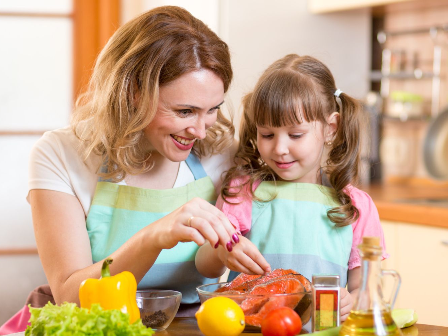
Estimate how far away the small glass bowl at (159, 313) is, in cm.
172.7
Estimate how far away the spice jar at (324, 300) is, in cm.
166.6
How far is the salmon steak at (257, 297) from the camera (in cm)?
173.5
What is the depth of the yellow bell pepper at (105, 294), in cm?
164.3
